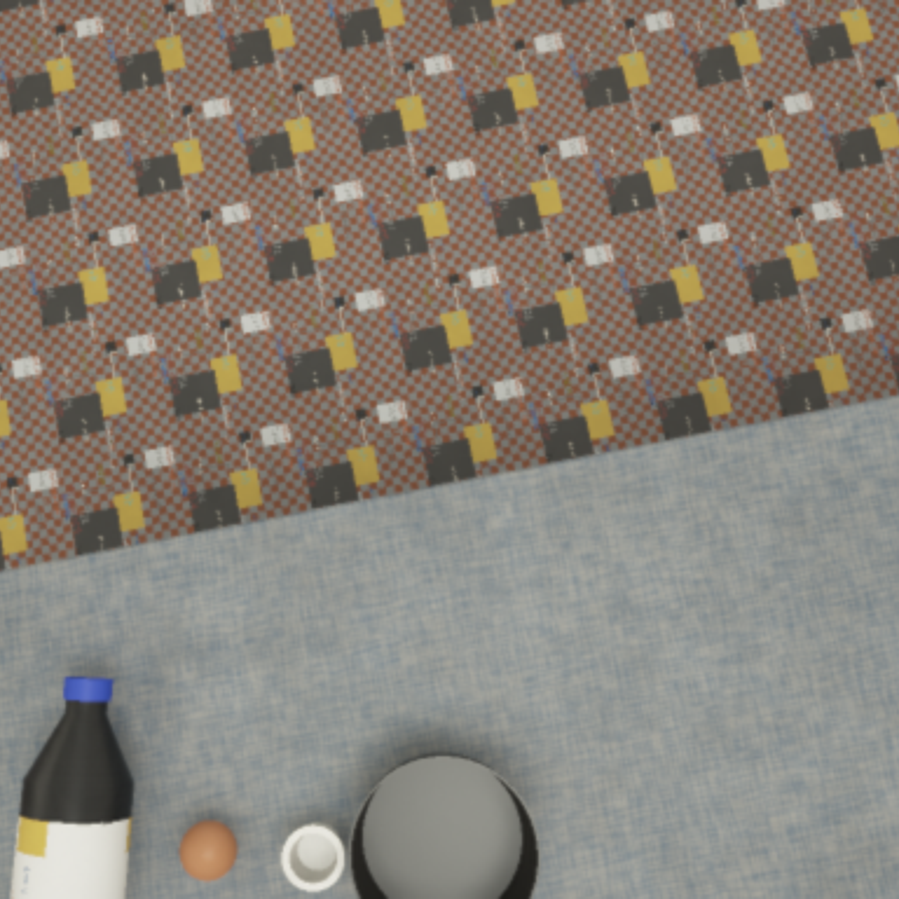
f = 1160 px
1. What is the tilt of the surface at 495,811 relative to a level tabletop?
about 0°
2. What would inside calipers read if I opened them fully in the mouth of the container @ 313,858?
about 0.030 m
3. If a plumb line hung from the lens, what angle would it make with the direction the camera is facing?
about 9°
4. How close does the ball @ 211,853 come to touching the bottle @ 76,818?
about 0.031 m
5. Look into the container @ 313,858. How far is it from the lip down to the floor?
about 0.029 m
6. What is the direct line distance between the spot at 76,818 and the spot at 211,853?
about 0.086 m
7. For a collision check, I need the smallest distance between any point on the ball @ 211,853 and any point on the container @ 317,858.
about 0.031 m
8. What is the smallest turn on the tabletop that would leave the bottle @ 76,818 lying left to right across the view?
about 87°
